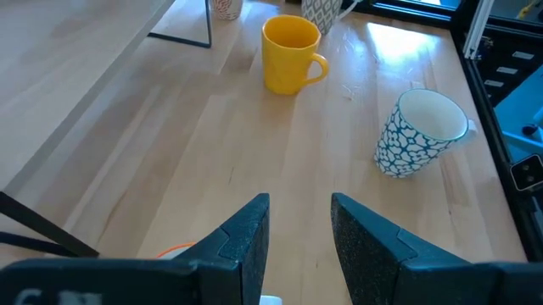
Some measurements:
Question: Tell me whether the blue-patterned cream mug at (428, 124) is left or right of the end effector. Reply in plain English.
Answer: With respect to the fingers, the blue-patterned cream mug at (428, 124) is located on the right.

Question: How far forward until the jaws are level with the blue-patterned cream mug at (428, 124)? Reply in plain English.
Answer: Along where the gripper points, the separation between its tips and the blue-patterned cream mug at (428, 124) is 0.256 meters.

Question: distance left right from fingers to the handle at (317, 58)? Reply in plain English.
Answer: Seen from the wrist camera, the handle at (317, 58) is offset from the fingertips by 0.057 meters to the right.

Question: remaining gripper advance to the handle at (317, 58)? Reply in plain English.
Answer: Measured along the approach axis, the fingertips are short of the handle at (317, 58) by 0.359 meters.

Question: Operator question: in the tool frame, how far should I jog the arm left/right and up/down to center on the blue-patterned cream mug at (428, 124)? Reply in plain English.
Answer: In the end effector's frame, pointing the fingers straight at the blue-patterned cream mug at (428, 124) calls for a shift of 0.193 meters to the right and 0.028 meters down.

